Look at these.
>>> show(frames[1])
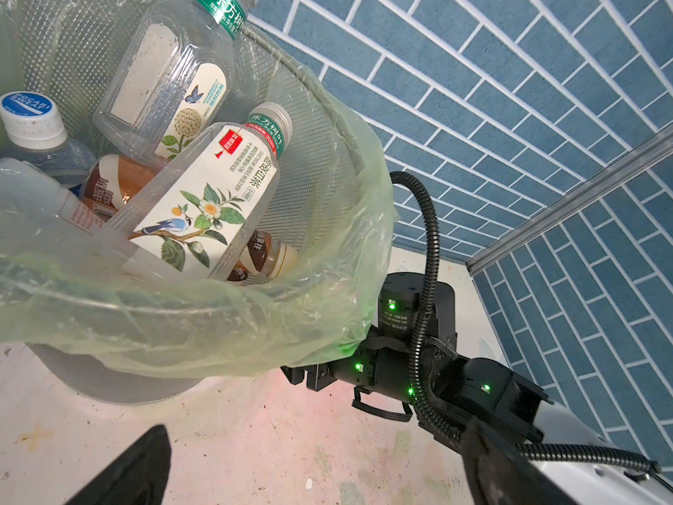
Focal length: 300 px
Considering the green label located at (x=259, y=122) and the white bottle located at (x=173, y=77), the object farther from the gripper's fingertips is the white bottle.
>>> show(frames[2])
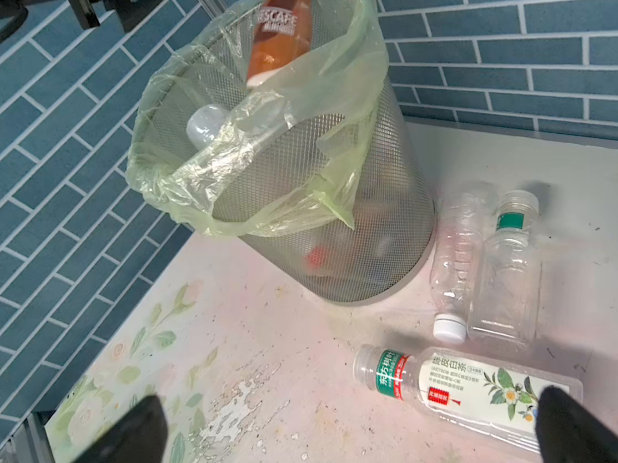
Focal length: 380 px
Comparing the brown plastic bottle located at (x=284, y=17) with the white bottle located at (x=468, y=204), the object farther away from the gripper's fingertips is the white bottle.
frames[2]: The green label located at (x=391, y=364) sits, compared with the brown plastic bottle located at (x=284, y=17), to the right in the photo.
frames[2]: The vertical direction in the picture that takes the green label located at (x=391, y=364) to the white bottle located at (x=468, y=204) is up.
